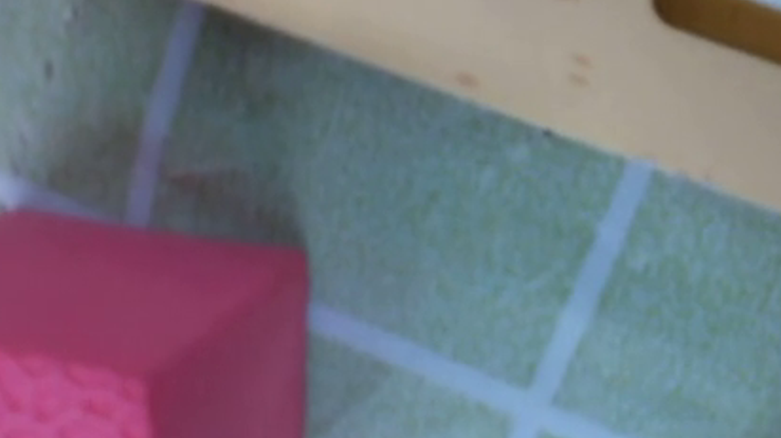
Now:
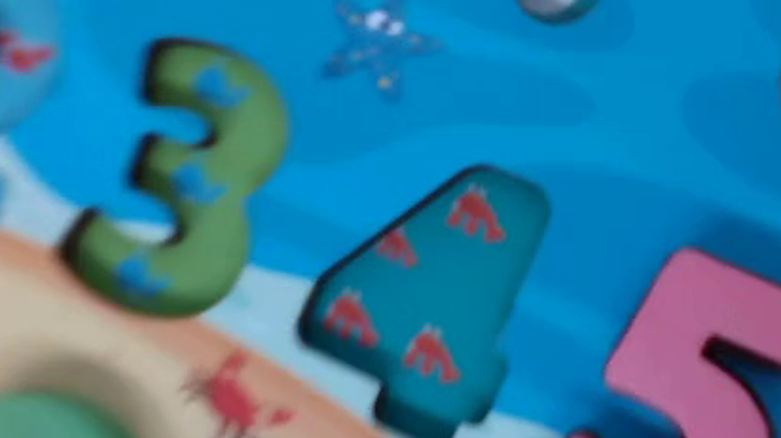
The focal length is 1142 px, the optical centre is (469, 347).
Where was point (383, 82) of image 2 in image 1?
out of view
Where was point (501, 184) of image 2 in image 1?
out of view
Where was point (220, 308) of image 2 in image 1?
out of view
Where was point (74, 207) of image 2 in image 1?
out of view
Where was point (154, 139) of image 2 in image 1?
out of view
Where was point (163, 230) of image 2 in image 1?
out of view
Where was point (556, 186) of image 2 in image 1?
out of view
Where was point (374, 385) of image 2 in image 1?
out of view
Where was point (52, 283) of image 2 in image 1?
out of view
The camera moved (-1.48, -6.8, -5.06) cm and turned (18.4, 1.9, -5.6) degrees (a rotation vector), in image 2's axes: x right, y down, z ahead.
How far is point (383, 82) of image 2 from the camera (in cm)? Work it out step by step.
Match in image 1: out of view, so can't triangulate
Depth by eye ≈ 16.9 cm
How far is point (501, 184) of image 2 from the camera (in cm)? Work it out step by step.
Match in image 1: out of view, so can't triangulate
Depth by eye ≈ 16.7 cm
